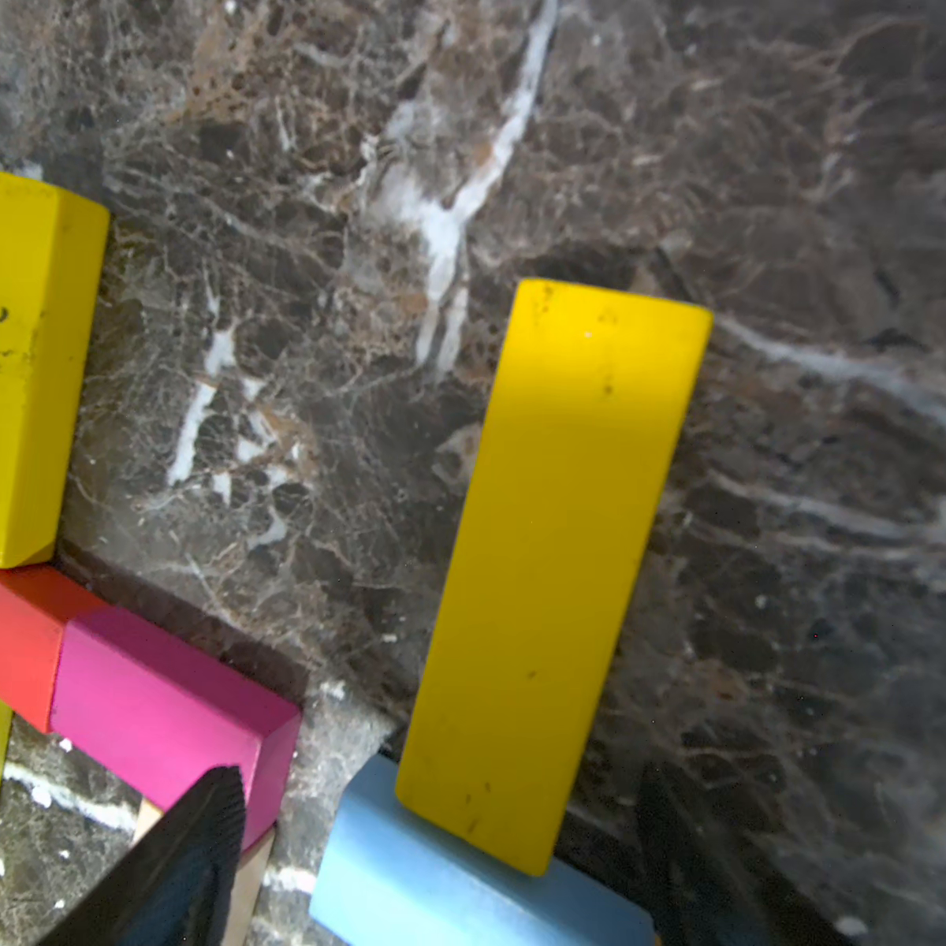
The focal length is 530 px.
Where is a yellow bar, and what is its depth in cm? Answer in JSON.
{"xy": [601, 359], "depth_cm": 8.2}
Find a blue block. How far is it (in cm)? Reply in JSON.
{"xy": [406, 884], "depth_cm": 9.9}
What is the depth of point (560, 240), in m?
0.097
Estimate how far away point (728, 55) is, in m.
0.086
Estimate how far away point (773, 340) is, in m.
0.087
